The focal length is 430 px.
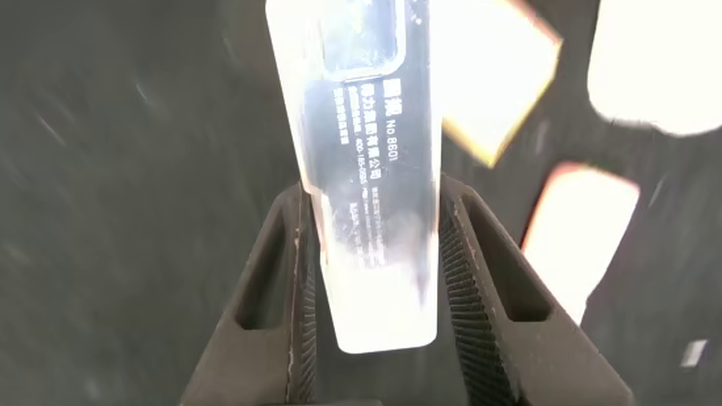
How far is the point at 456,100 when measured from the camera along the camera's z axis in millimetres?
219

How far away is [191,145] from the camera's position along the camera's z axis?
20.3cm

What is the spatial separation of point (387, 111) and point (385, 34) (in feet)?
0.053

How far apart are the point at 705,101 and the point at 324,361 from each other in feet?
0.902

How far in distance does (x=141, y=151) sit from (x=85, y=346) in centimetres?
10.5

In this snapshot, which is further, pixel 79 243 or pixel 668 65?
pixel 668 65

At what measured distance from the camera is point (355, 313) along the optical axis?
0.130 meters

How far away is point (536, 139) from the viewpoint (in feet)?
0.839

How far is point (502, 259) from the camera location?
3.69 inches

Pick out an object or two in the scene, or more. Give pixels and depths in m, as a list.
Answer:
- case (366, 172): 0.104 m

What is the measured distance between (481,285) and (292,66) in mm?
60

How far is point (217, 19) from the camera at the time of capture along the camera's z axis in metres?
0.196

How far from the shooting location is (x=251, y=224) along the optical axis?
0.220 meters

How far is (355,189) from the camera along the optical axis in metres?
0.107

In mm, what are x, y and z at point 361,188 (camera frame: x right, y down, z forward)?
(0, -4, 107)

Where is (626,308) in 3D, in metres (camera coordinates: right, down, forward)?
(0.185, 0.074, 0.303)

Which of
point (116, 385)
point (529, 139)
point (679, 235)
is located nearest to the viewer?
point (116, 385)

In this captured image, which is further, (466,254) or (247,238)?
(247,238)
